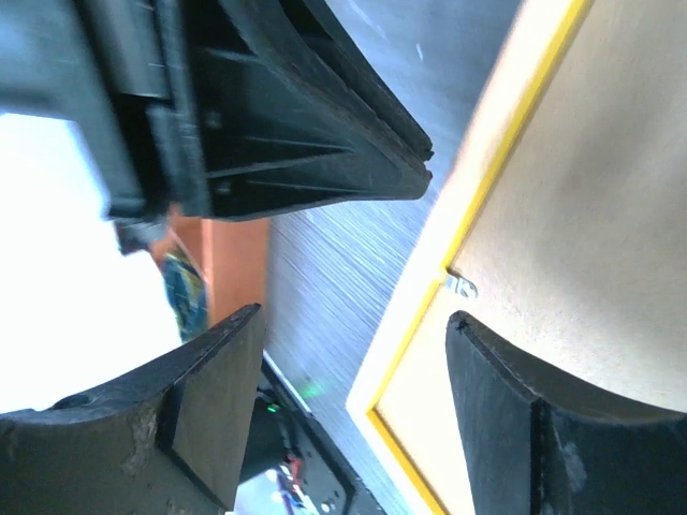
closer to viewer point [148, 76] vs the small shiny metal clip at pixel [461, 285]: Point [148, 76].
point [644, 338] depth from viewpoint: 14.1 centimeters.
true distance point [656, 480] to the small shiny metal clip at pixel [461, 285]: 15.1 centimeters.
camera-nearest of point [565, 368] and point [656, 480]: Point [656, 480].
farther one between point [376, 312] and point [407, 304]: Point [376, 312].
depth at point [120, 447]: 6.3 centimeters.
